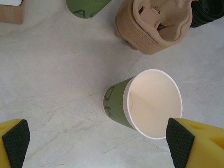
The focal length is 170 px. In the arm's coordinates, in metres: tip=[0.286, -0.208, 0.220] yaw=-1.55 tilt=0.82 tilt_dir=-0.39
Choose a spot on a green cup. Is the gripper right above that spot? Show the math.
Green cup: at (147, 102)
Going straight down, the gripper lands at: (45, 117)
Error right in the image: about 0.155 m
Error up in the image: about 0.023 m
Image right, in the arm's axes = (cos(yaw), sin(yaw)) = (cos(-1.55), sin(-1.55)) = (0.021, -1.000)
Image up, in the arm's axes = (-sin(yaw), cos(yaw)) = (1.000, 0.021)
Move = error right * image right + error up * image up = 0.155 * (0.021, -1.000) + 0.023 * (1.000, 0.021) = (0.026, -0.155) m
New position = tip + move = (0.286, -0.208) + (0.026, -0.155) = (0.312, -0.363) m
Length of the move = sqrt(0.026^2 + (-0.155)^2) = 0.157 m
Lined up (within 0.02 m)? 0.157 >= 0.02, so no
